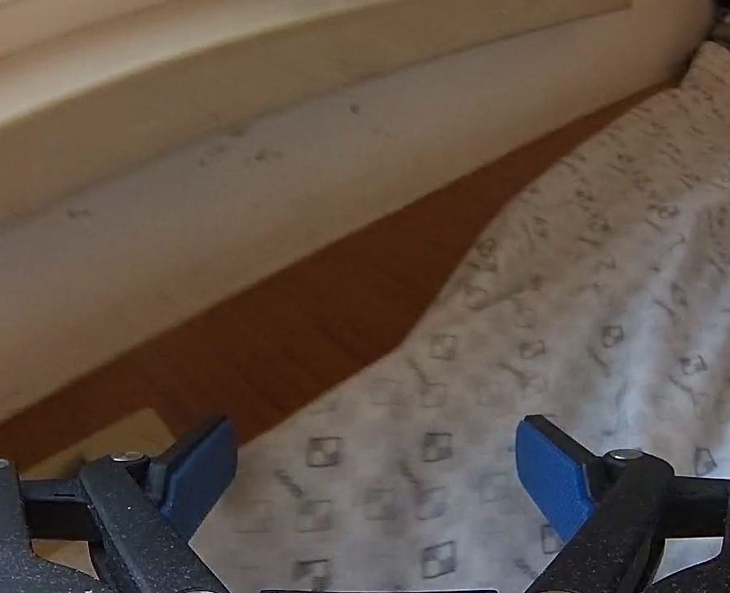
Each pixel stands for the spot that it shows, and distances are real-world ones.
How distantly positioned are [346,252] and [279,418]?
0.10 metres

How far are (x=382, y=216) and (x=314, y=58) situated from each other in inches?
4.68

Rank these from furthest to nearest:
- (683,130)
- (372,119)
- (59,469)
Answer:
(683,130), (372,119), (59,469)

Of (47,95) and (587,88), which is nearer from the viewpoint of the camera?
(47,95)

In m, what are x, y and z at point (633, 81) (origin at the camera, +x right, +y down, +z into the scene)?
(0.211, -0.167, 0.428)

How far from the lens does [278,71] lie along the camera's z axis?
0.18m

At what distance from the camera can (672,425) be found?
0.16 meters

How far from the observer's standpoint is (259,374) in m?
0.22

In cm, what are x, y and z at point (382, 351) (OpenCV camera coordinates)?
(0.7, 2.0, 22.4)

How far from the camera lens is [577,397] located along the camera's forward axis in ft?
0.58

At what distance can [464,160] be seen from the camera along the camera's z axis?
0.32 m

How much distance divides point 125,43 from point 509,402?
17.6cm

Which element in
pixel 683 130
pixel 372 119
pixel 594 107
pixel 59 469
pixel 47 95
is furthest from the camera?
pixel 594 107

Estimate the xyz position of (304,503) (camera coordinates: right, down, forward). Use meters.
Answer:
(-0.016, 0.056, 0.158)

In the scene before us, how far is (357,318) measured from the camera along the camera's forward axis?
239 mm

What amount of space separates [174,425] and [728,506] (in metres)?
0.17

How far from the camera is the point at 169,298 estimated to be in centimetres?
23.4

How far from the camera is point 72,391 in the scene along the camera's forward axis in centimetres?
21.2

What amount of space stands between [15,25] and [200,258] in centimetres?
14.3

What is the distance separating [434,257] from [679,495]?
187mm

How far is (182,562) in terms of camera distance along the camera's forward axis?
75 mm

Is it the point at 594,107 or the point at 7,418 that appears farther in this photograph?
the point at 594,107
